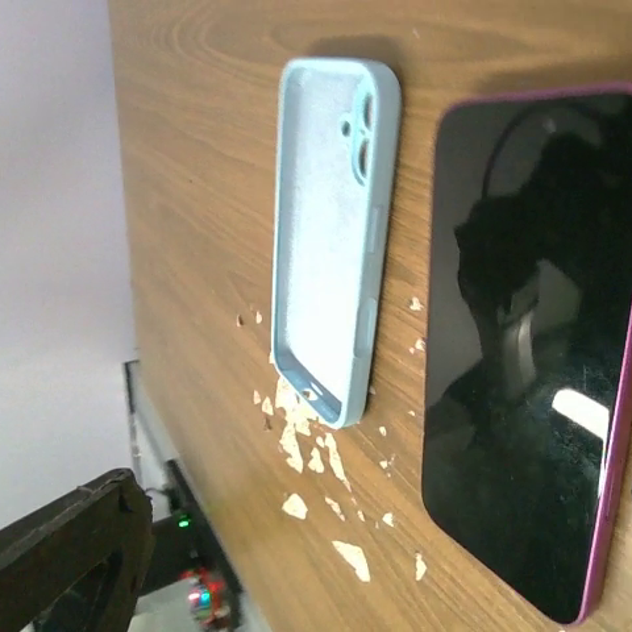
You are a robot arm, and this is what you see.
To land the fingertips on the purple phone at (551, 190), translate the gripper 39 mm right, 44 mm up and 56 mm forward.
